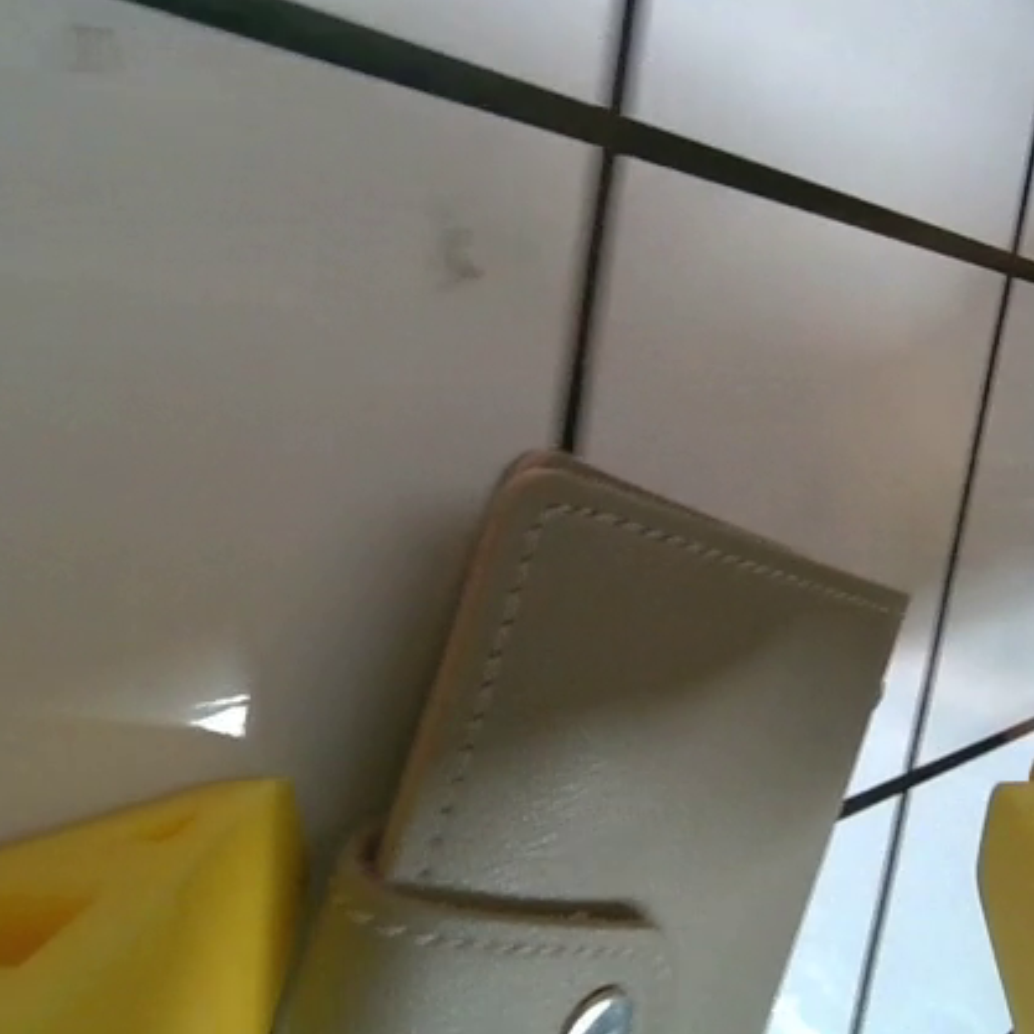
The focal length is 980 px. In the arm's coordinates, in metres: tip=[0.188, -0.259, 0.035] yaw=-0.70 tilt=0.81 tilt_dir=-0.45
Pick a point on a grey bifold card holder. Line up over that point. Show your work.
Grey bifold card holder: at (586, 874)
Where the gripper would land: (606, 804)
Offset right in the image ~ -0.003 m
Offset up in the image ~ -0.008 m
Image right, in the arm's axes = (cos(yaw), sin(yaw)) = (cos(-0.70), sin(-0.70)) = (0.765, -0.644)
Image up, in the arm's axes = (-sin(yaw), cos(yaw)) = (0.644, 0.765)
Move = offset right * image right + offset up * image up = -0.003 * (0.765, -0.644) + (-0.008) * (0.644, 0.765) = (-0.007, -0.004) m
Goal = tip + move = (0.188, -0.259) + (-0.007, -0.004) = (0.181, -0.263) m
Distance to move = sqrt((-0.007)**2 + (-0.004)**2) = 0.008 m
Lined up already (within 0.02 m)? 0.008 < 0.02, so yes
